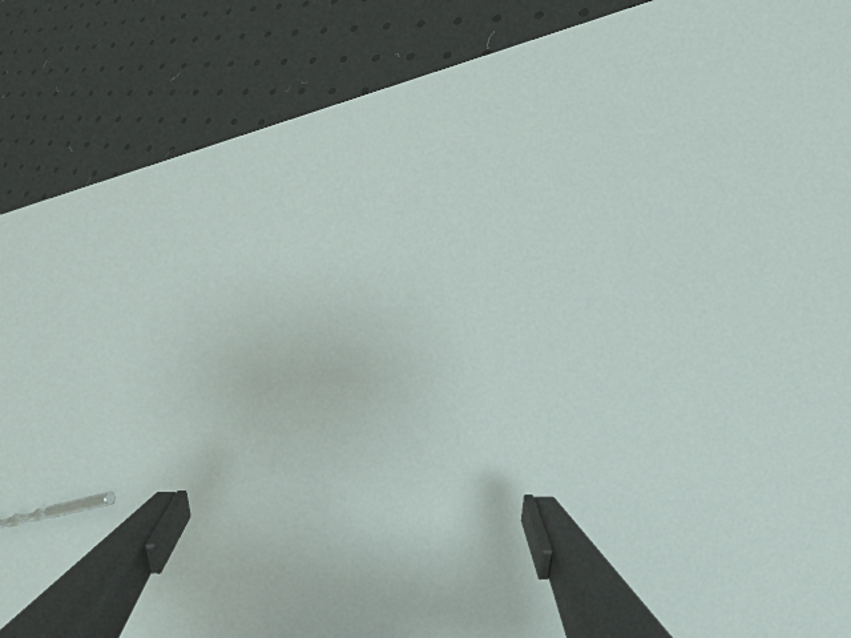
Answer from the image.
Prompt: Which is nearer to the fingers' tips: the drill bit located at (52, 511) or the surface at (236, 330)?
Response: surface at (236, 330)

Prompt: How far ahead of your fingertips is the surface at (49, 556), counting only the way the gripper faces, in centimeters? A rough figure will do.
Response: 5

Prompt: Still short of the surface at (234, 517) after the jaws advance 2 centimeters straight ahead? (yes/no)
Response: yes

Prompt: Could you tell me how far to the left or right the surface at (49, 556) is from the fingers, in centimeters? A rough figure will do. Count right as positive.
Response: -12

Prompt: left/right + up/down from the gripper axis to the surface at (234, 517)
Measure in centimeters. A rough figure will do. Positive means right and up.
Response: (-5, -4)

